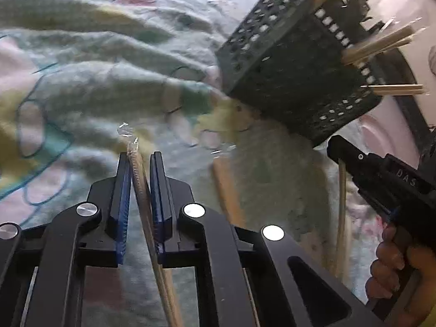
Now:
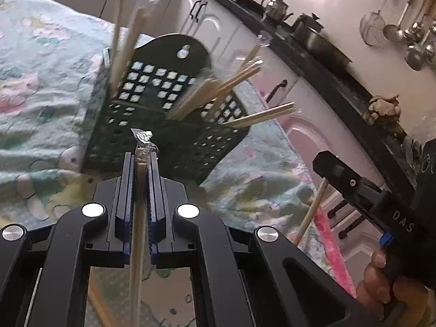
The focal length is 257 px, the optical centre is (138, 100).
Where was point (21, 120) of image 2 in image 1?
[159, 18]
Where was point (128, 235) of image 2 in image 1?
on the gripper
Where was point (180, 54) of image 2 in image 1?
[342, 2]
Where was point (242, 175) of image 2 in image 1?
hidden
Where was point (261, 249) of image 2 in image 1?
on the gripper
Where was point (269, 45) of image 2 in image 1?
hidden
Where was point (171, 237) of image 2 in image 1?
on the gripper
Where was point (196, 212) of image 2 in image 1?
on the gripper
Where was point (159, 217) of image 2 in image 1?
on the gripper
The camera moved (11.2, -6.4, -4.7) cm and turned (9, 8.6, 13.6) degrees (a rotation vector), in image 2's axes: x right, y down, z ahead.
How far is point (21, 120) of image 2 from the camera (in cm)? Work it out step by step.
Match in image 1: (159, 18)
Lens distortion: too large to triangulate
Estimated depth: about 29.3 cm
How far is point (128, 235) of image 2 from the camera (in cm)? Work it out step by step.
Match in image 1: it moves with the camera, so can't triangulate
Estimated depth: about 7.4 cm
